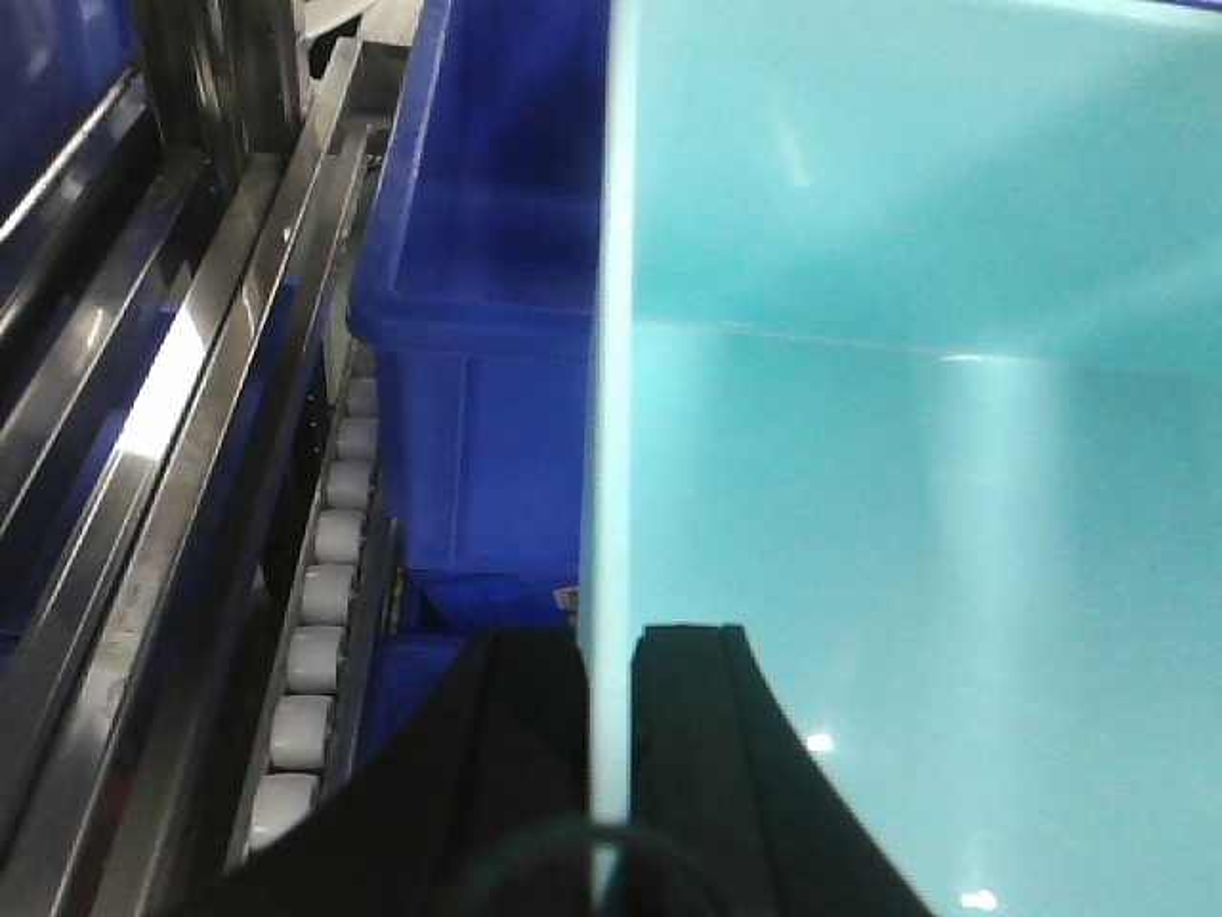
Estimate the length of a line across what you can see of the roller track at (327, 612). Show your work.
True size: about 4.6 cm
Endpoints: (289, 603), (376, 624)
Size in the image = sqrt((376 - 289)^2 + (624 - 603)^2) = 89 px
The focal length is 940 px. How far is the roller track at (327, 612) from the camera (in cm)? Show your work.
Depth = focal length * true size / size in the image = 940 * 4.6 / 89 = 48.6 cm
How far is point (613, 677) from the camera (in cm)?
9.7
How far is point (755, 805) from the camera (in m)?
0.080
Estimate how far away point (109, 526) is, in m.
0.466
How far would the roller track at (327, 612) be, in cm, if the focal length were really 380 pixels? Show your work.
Depth = focal length * true size / size in the image = 380 * 4.6 / 89 = 19.6 cm
